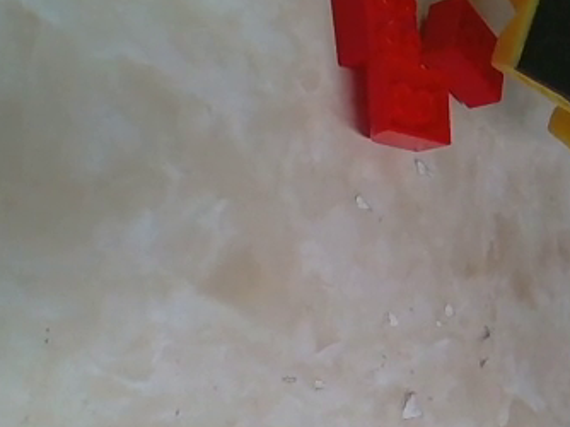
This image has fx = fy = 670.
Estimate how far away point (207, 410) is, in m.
0.225
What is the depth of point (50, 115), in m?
0.187
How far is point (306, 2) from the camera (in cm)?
27.0
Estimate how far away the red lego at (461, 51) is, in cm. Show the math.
True size ≈ 5.5 cm
Edge pixels: (430, 11), (499, 99)
Size in pixels = √((499 − 430)² + (99 − 11)²) = 112 px
Distance from the camera = focal length × true size ÷ size in pixels = 670 × 5.5 ÷ 112 = 32.9 cm
